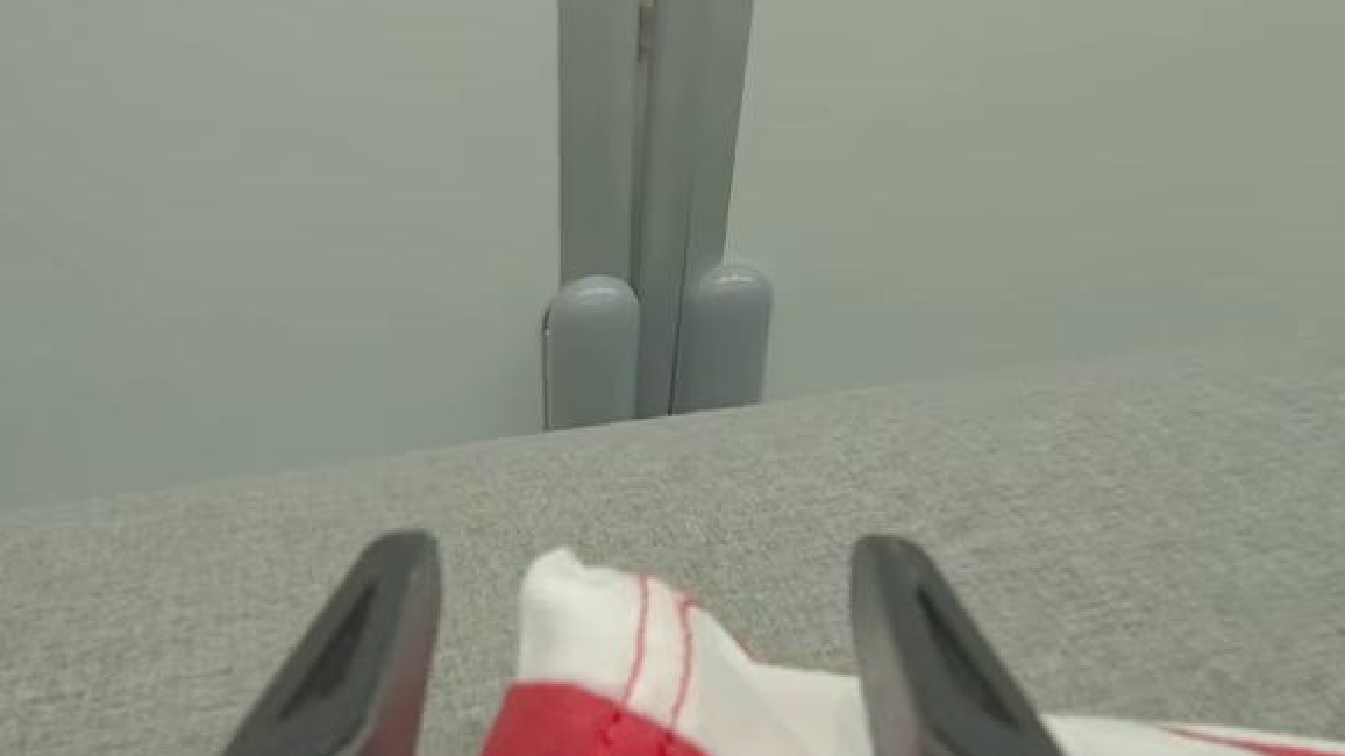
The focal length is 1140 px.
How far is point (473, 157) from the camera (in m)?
0.436
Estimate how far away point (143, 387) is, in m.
0.456
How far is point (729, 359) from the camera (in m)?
0.525
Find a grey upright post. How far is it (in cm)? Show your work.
Location: (675, 59)
Edges: (557, 67), (743, 71)
Span in pixels = √((743 - 557)² + (71 - 67)²) = 186 px
Physical span ≈ 7.4 cm
Distance = focal length · physical span / span in pixels = 1140 · 7.4 / 186 = 45.4 cm
